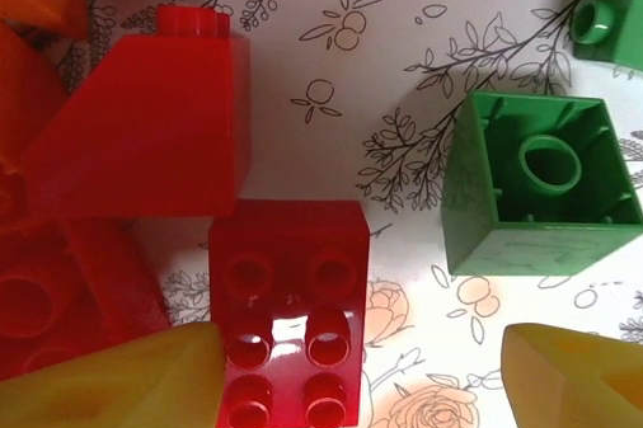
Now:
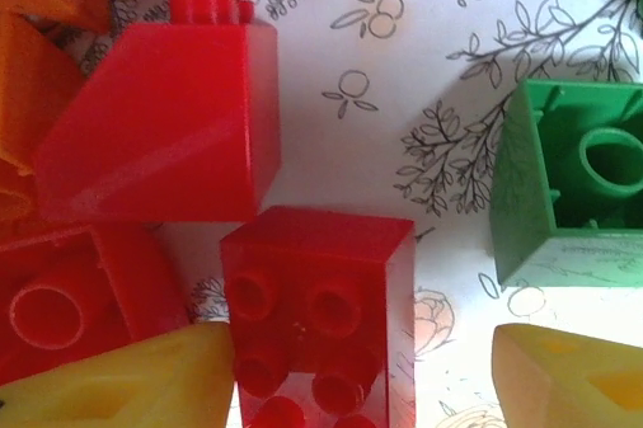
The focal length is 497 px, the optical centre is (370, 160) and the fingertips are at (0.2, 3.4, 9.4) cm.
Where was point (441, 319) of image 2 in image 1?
[397, 307]
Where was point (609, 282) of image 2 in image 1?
[546, 272]
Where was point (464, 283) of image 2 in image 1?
[418, 274]
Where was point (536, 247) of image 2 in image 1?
[481, 239]
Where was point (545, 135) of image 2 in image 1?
[490, 140]
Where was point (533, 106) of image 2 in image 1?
[480, 114]
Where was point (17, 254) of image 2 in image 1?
out of view
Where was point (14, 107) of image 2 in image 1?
[1, 108]
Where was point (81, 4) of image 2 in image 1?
[63, 11]
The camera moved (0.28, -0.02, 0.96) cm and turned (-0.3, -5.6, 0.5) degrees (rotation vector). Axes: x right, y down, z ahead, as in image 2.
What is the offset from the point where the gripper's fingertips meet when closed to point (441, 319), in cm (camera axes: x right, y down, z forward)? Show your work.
Match in image 1: (397, 307)
Lens distortion: small
With the camera's turn undone = (397, 307) rotated by (0.3, 5.6, -0.5) degrees = (447, 305)
Shift in y = 305 - 319 = -14 px
Pixels from centre = 305 - 160 = 145 px
Depth = (focal length * move down - pixels from centre * move ahead) / shift = (497 * (-0.02) - 145 * 0.96) / (-14) = (-9.94 - 139.2) / (-14) = -149.14 / (-14) = 10.7 cm
Right of the camera = (x - centre x) * depth / focal length = (441 - 370) * 10.7 / 497 = 1.5 cm
Down from the camera = (y - centre y) * depth / focal length = (319 - 160) * 10.7 / 497 = 3.4 cm
From the fingertips = (right, down, depth) - fingertips = (1.5, 3.4, 10.7) - (0.2, 3.4, 9.4) = (1.3, 0.0, 1.3) cm
Would the fingertips close on that exact spot? maybe
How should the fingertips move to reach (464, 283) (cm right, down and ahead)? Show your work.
Match in image 1: (418, 274)
Lens distortion: small
With the camera's turn undone = (418, 274) rotated by (0.3, 5.6, -0.5) degrees = (469, 272)
Shift in y = 272 - 283 = -11 px
Pixels from centre = 272 - 160 = 112 px
Depth = (focal length * move down - pixels from centre * move ahead) / shift = (497 * (-0.02) - 112 * 0.96) / (-11) = (-9.94 - 107.52) / (-11) = -117.46 / (-11) = 10.7 cm
Right of the camera = (x - centre x) * depth / focal length = (464 - 370) * 10.7 / 497 = 2.0 cm
Down from the camera = (y - centre y) * depth / focal length = (283 - 160) * 10.7 / 497 = 2.6 cm
From the fingertips = (right, down, depth) - fingertips = (2.0, 2.6, 10.7) - (0.2, 3.4, 9.4) = (1.8, -0.8, 1.3) cm
Would the fingertips close on that exact spot? no
